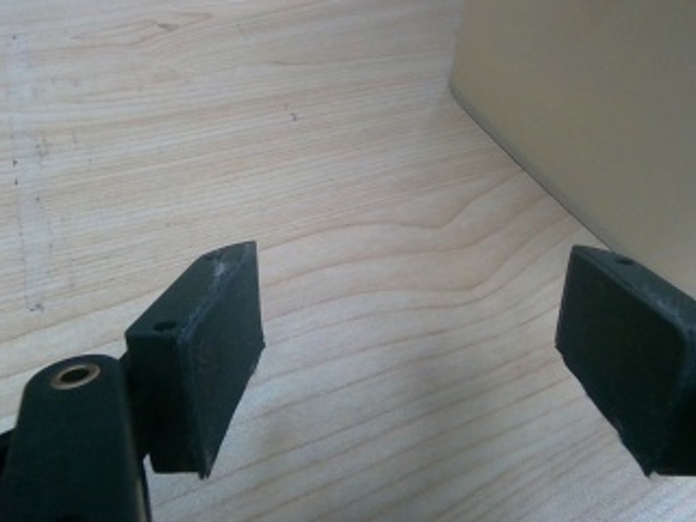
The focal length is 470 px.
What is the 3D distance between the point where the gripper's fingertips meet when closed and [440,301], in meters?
0.028

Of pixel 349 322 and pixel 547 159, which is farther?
pixel 547 159

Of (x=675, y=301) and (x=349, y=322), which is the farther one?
(x=349, y=322)

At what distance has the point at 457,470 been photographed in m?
0.110

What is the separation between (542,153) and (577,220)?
0.086 feet

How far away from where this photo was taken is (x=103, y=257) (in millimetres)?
144

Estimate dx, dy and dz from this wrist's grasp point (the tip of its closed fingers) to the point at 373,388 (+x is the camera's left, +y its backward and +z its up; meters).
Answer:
(0.008, -0.009, -0.025)

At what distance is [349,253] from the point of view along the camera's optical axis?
147 millimetres

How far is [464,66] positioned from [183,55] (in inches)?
4.74

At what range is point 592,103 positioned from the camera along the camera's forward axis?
13.6 cm

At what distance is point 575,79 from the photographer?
138 mm

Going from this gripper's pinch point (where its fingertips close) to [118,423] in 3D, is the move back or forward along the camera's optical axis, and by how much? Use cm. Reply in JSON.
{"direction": "back", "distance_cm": 5.6}

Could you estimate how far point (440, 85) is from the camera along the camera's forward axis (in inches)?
7.87

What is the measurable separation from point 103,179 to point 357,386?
0.112m

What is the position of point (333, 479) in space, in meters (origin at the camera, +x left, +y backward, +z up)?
(0.003, -0.109, -0.050)

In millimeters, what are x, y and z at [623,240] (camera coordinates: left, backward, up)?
(-87, -145, 7)

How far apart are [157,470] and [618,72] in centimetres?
14.2

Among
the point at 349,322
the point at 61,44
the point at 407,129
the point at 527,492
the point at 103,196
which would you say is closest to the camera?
the point at 527,492

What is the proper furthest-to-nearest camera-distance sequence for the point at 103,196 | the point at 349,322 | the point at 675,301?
the point at 103,196 → the point at 349,322 → the point at 675,301

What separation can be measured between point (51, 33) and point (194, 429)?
22.1 centimetres

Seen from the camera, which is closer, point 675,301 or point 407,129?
point 675,301

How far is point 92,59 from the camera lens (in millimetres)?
204

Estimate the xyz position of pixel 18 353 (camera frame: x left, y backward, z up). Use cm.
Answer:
(8.5, -12.5, -2.4)

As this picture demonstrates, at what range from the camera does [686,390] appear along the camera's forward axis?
0.066 m

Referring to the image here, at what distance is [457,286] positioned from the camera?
0.462ft

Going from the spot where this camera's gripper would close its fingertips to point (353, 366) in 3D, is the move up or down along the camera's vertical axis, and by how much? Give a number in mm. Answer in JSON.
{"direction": "down", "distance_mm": 20}

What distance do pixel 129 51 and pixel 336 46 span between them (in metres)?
0.090
